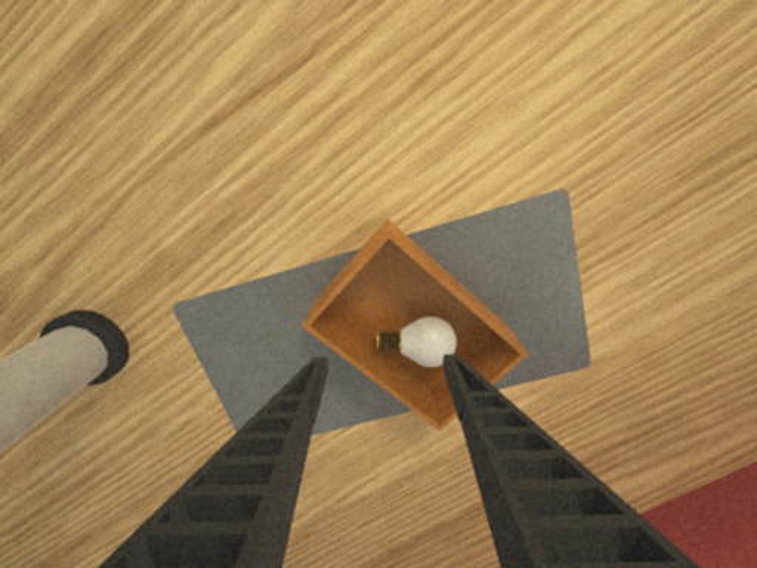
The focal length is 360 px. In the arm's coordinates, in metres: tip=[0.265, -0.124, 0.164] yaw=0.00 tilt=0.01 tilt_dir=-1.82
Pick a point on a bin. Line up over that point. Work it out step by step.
Bin: pixel (399, 303)
Where the gripper would land: (382, 242)
Error right in the image: about 0.017 m
Error up in the image: about -0.085 m
Image right, in the arm's axes = (cos(yaw), sin(yaw)) = (cos(0.00), sin(0.00)) = (1.000, 0.000)
Image up, in the arm's axes = (-sin(yaw), cos(yaw)) = (0.000, 1.000)
Move = error right * image right + error up * image up = 0.017 * (1.000, 0.000) + (-0.085) * (0.000, 1.000) = (0.017, -0.085) m
New position = tip + move = (0.265, -0.124) + (0.017, -0.085) = (0.282, -0.209) m
Length of the move = sqrt(0.017^2 + (-0.085)^2) = 0.087 m
Lined up before the move (within 0.02 m)? 0.087 >= 0.02, so no
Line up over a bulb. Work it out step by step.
Bulb: pixel (420, 340)
Where the gripper would land: (382, 242)
Error right in the image: about 0.036 m
Error up in the image: about -0.106 m
Image right, in the arm's axes = (cos(yaw), sin(yaw)) = (cos(0.00), sin(0.00)) = (1.000, 0.000)
Image up, in the arm's axes = (-sin(yaw), cos(yaw)) = (0.000, 1.000)
Move = error right * image right + error up * image up = 0.036 * (1.000, 0.000) + (-0.106) * (0.000, 1.000) = (0.036, -0.106) m
New position = tip + move = (0.265, -0.124) + (0.036, -0.106) = (0.301, -0.230) m
Length of the move = sqrt(0.036^2 + (-0.106)^2) = 0.112 m
Lined up before the move (within 0.02 m)? 0.112 >= 0.02, so no
